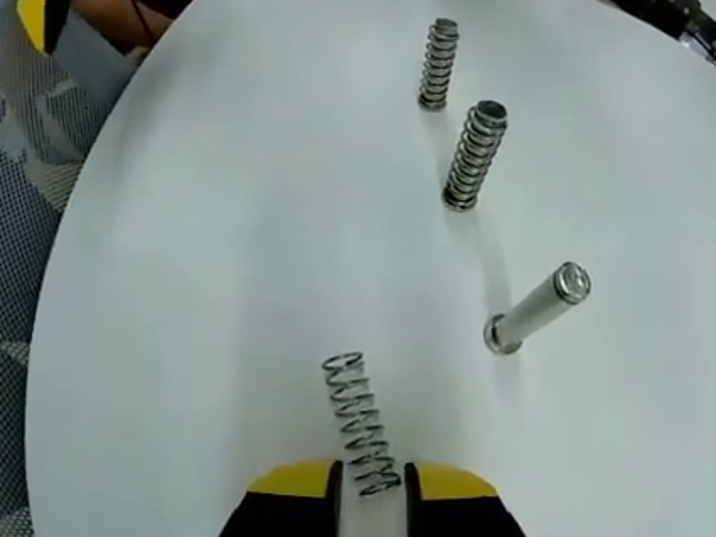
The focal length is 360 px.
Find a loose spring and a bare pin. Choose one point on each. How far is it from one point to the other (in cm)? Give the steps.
Loose spring: at (359, 421), depth ≈ 12.9 cm
Bare pin: at (539, 305), depth ≈ 9.8 cm
Difference across the image ≈ 6.9 cm
Depth difference = 12.9 - 9.8 = 3.1 cm
Distance = √(difference across the image² + depth difference²) = √(6.9² + 3.1²) = 7.6 cm
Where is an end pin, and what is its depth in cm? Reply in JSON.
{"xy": [440, 61], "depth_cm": 15.1}
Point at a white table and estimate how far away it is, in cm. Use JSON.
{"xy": [203, 319], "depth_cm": 14.2}
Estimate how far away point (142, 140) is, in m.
0.182
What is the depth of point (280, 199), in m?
0.162
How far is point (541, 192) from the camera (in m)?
0.166
